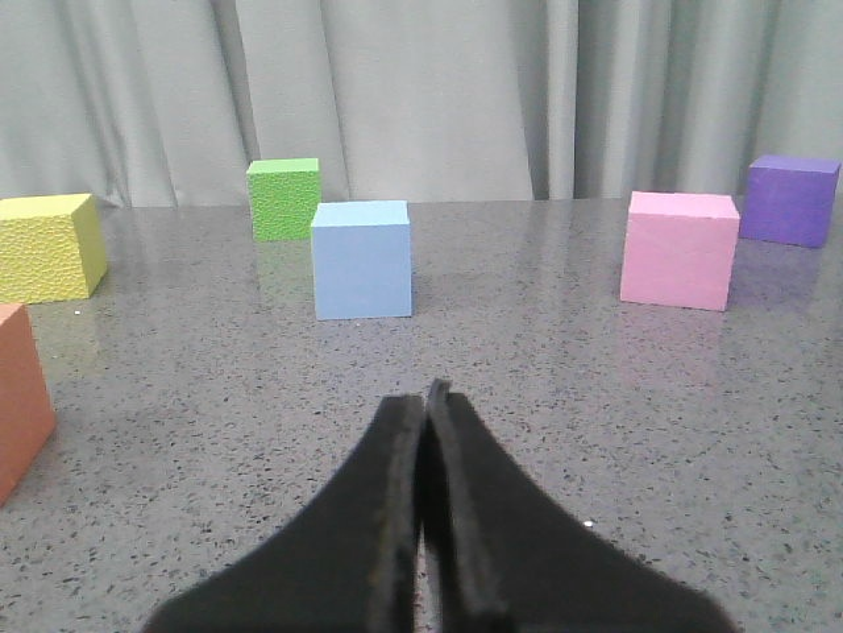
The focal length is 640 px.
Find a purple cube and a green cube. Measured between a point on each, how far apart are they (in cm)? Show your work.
Purple cube: at (788, 205), depth ≈ 51.6 cm
Green cube: at (285, 185), depth ≈ 55.1 cm
Gap across the image ≈ 40.7 cm
Depth gap = 55.1 − 51.6 = 3.5 cm
Straight-line distance = √(gap across the image² + depth gap²) = √(40.7² + 3.5²) = 40.9 cm
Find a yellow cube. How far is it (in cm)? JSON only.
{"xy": [50, 238], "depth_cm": 43.0}
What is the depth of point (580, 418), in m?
0.29
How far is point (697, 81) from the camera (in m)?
0.67
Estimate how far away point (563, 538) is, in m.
0.07
